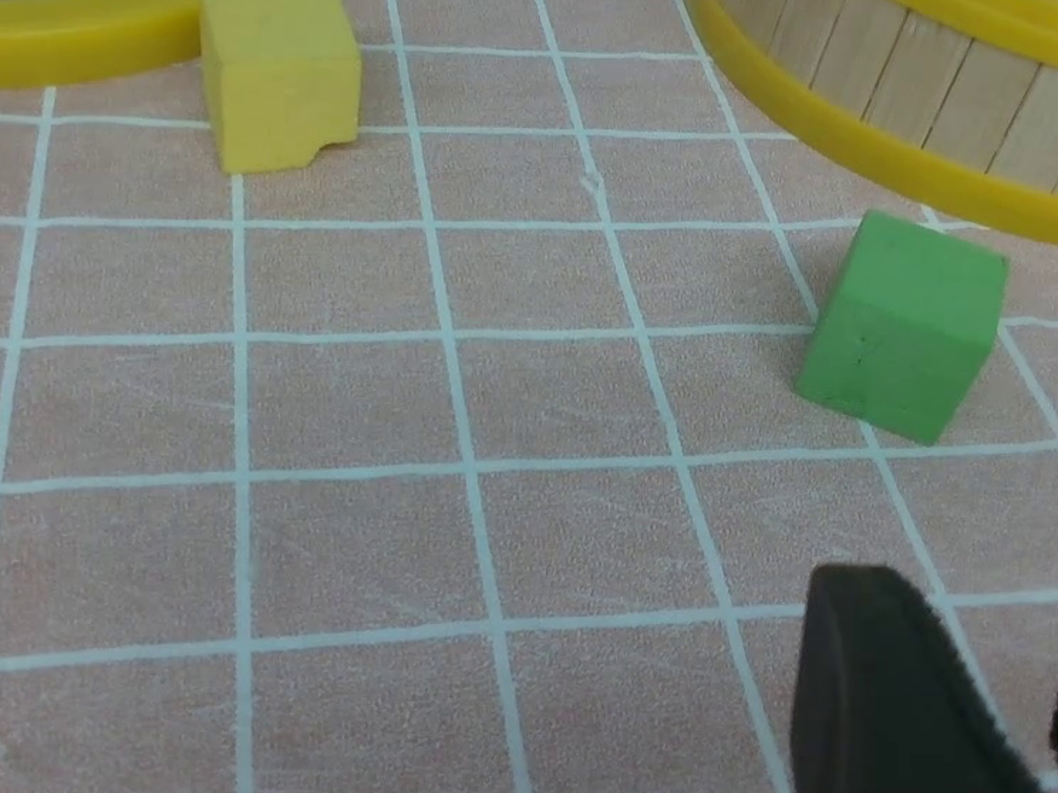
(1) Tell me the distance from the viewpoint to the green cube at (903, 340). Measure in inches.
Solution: Looks like 11.9 in.
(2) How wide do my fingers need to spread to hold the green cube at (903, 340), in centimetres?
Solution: The green cube at (903, 340): about 3.8 cm.
